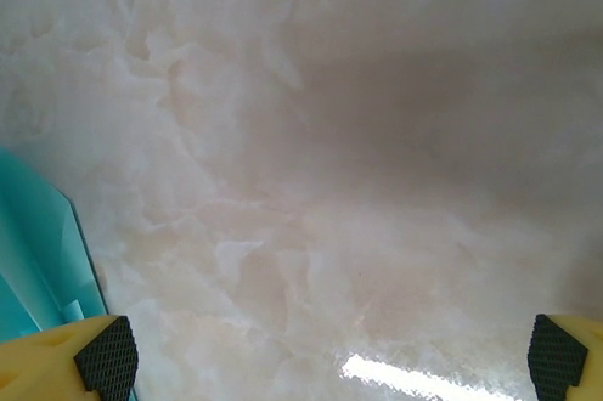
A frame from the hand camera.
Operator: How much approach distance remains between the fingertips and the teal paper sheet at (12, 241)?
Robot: 125 millimetres
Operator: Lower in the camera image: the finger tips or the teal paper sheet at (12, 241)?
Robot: the finger tips
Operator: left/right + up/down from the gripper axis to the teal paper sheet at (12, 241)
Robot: left 158 millimetres; down 66 millimetres
